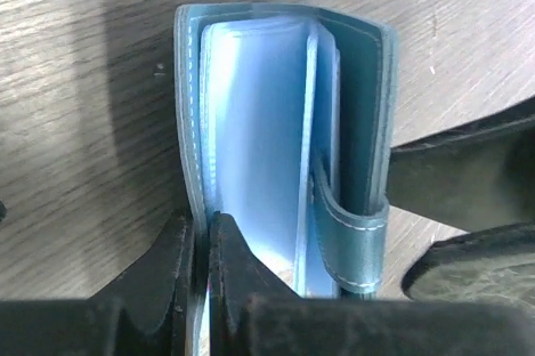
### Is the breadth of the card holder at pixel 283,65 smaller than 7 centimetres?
yes

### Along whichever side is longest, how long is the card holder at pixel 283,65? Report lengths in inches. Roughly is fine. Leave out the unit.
3

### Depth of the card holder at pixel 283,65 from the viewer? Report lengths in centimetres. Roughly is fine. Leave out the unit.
14

